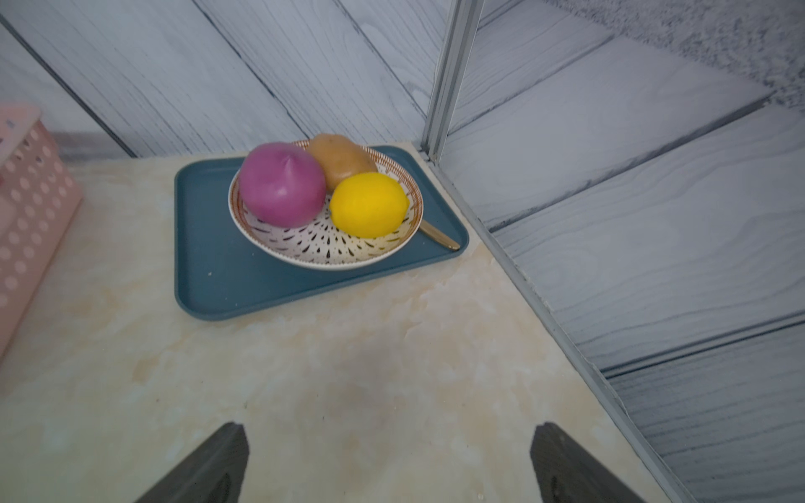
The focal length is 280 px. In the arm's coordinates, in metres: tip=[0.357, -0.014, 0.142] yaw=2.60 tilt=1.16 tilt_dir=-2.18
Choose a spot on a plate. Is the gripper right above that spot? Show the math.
Plate: at (322, 245)
Going straight down, the gripper lands at: (369, 468)
Gap right in the picture ≈ -0.061 m
Gap up in the picture ≈ 0.171 m
Picture right, in the arm's axes = (cos(yaw), sin(yaw)) = (cos(2.60), sin(2.60)) = (-0.857, 0.516)
Picture up, in the arm's axes = (-sin(yaw), cos(yaw)) = (-0.516, -0.857)
Move = gap right × picture right + gap up × picture up = -0.061 × (-0.857, 0.516) + 0.171 × (-0.516, -0.857) = (-0.036, -0.178) m
Target = tip + move = (0.357, -0.014) + (-0.036, -0.178) = (0.321, -0.192) m
Distance to move = √((-0.036)² + (-0.178)²) = 0.182 m
Lined up (within 0.02 m)? 0.182 ≥ 0.02, so no
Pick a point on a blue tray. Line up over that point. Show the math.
Blue tray: at (218, 269)
Going straight down, the gripper lands at: (369, 468)
Gap right in the picture ≈ -0.151 m
Gap up in the picture ≈ 0.139 m
Picture right, in the arm's axes = (cos(yaw), sin(yaw)) = (cos(2.60), sin(2.60)) = (-0.857, 0.516)
Picture up, in the arm's axes = (-sin(yaw), cos(yaw)) = (-0.516, -0.857)
Move = gap right × picture right + gap up × picture up = -0.151 × (-0.857, 0.516) + 0.139 × (-0.516, -0.857) = (0.058, -0.197) m
Target = tip + move = (0.357, -0.014) + (0.058, -0.197) = (0.415, -0.211) m
Distance to move = √(0.058² + (-0.197)²) = 0.205 m
Lined up already (within 0.02 m)? 0.205 ≥ 0.02, so no
